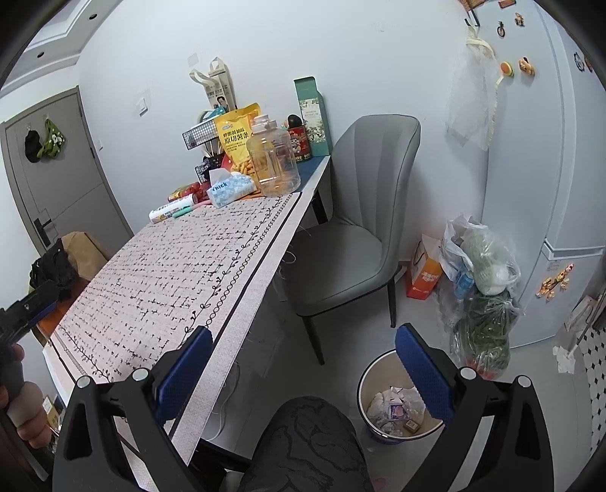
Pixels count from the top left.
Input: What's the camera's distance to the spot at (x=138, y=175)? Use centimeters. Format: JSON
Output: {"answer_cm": 129.8}
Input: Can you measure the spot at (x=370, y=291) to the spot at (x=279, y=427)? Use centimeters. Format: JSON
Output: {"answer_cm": 53.3}
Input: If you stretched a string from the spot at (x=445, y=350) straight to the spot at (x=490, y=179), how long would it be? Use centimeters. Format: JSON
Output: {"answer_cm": 79.4}
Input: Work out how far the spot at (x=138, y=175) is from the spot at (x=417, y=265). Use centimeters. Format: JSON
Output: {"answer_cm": 189.8}
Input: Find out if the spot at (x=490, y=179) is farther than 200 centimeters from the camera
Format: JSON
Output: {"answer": false}
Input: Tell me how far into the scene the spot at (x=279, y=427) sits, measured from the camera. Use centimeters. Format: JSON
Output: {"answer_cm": 31.4}
